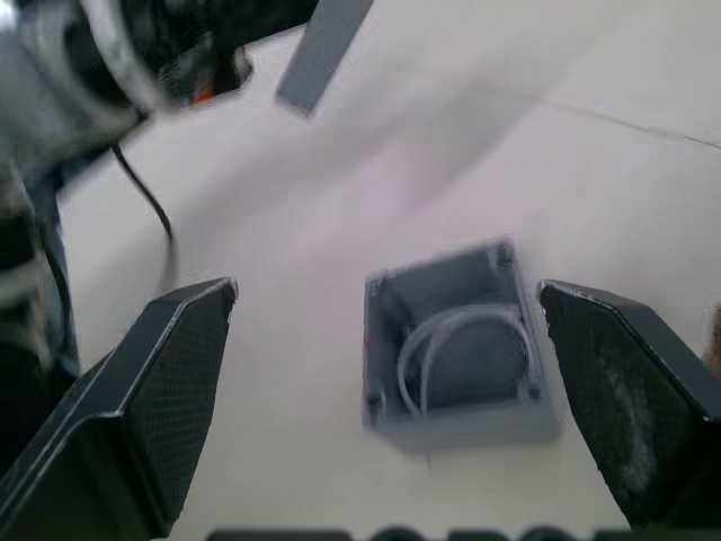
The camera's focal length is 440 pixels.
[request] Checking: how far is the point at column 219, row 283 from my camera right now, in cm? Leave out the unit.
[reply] 9.7
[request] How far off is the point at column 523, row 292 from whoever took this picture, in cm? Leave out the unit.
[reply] 19.3
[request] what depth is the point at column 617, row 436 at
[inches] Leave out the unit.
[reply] 2.9
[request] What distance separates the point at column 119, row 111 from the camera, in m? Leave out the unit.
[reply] 0.222
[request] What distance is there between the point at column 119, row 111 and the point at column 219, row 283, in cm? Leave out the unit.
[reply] 17.6
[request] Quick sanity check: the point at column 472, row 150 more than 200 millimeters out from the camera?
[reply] yes
